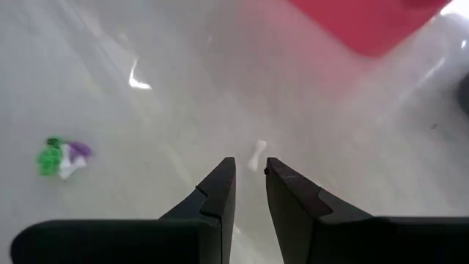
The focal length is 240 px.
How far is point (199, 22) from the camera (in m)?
0.224
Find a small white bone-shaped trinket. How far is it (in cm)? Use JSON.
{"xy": [256, 155], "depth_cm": 18.9}
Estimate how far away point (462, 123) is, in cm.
17.3
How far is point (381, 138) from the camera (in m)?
0.179
